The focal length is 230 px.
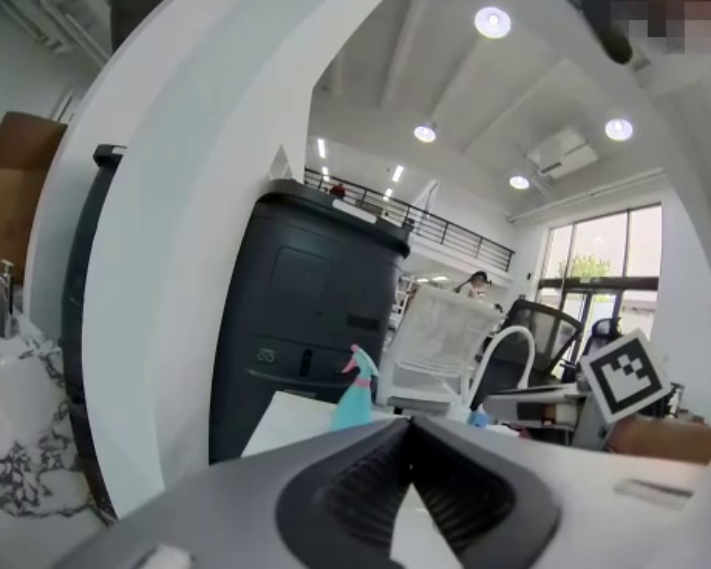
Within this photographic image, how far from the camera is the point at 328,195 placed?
0.610m

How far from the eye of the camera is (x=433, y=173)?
5764 mm

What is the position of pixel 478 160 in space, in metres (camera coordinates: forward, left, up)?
(5.572, -3.280, 3.596)

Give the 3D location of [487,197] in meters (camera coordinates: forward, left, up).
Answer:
(5.866, -3.708, 2.632)

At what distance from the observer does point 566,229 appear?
4737mm

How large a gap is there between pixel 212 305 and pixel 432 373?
0.878 meters

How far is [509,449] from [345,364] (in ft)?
2.252

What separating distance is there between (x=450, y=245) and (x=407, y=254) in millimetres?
6116

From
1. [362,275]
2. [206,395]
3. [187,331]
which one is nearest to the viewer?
[187,331]

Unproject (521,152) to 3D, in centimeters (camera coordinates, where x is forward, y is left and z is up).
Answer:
(452.5, -396.4, 346.4)

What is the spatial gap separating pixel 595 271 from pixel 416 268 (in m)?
4.673

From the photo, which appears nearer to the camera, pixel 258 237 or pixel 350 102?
pixel 258 237

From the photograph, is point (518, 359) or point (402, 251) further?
point (518, 359)

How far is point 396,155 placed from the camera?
18.594 feet

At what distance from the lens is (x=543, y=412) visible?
0.535 ft

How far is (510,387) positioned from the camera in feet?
3.015

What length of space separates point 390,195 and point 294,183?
6.333 metres

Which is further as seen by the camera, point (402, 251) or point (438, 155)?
point (438, 155)

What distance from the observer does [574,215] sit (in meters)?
4.345

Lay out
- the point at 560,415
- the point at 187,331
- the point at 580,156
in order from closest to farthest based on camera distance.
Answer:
1. the point at 560,415
2. the point at 187,331
3. the point at 580,156

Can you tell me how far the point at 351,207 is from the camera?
0.629 meters

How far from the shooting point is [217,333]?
559mm

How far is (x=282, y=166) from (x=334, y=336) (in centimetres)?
217.6
